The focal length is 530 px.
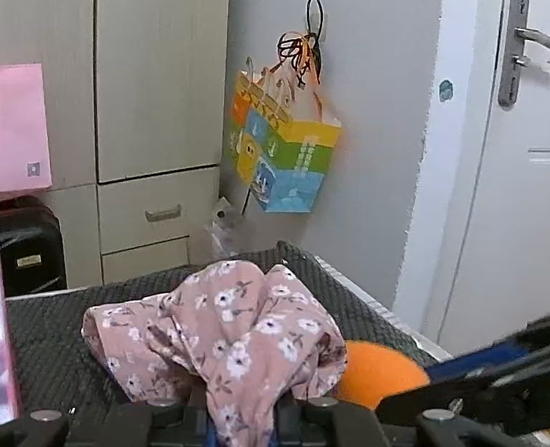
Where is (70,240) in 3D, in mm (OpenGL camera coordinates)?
(-485, -36, -1208)

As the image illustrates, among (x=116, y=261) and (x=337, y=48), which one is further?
(x=116, y=261)

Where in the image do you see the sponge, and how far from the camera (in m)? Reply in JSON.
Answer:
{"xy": [381, 377], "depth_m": 0.228}

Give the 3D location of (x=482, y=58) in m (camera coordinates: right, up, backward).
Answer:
(0.352, 0.280, -0.827)

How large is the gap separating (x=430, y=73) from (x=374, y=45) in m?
0.140

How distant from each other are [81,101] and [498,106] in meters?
0.856

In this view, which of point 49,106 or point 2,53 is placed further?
point 49,106

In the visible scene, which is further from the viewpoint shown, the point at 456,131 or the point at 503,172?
the point at 503,172

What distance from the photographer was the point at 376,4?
874 mm

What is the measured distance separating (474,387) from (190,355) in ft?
0.341

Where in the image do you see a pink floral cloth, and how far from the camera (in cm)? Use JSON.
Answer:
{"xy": [223, 345], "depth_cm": 13.0}

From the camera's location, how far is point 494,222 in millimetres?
986

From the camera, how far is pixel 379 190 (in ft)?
3.073

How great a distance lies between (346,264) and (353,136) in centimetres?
25.1

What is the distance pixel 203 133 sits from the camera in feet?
4.391

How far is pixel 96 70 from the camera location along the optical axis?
110.6 centimetres

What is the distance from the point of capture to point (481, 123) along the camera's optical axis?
2.874 feet

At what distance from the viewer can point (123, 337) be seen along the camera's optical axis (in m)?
0.145

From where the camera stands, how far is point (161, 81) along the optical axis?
121.4 cm
